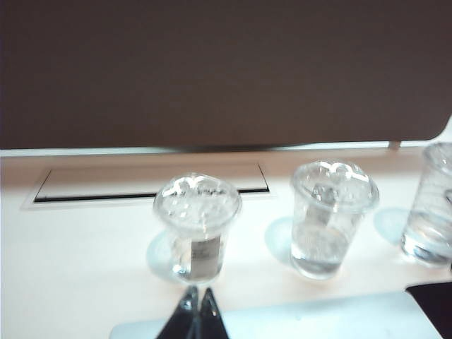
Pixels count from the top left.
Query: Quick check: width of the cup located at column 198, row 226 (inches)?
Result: 3.0 in
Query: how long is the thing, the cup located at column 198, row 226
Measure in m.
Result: 0.132 m
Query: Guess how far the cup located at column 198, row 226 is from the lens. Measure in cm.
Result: 32.4 cm
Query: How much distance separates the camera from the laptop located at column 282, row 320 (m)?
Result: 0.333 m
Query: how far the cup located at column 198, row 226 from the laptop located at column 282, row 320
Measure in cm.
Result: 13.1 cm
